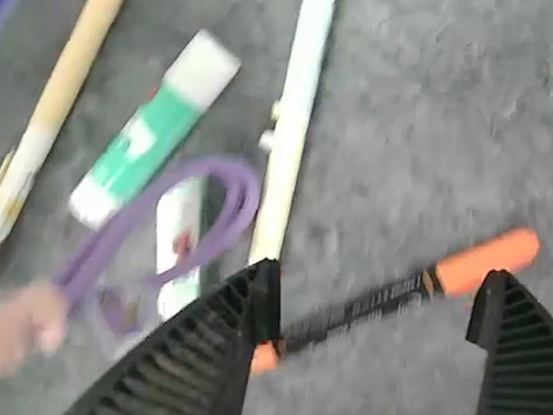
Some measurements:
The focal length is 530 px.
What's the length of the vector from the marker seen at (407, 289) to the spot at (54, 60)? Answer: 6.7 in
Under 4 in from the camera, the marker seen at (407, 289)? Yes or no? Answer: No
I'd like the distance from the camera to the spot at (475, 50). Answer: 7.9 in
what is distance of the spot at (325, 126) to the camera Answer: 8.4 in
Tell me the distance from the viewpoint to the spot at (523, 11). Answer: 7.7 in
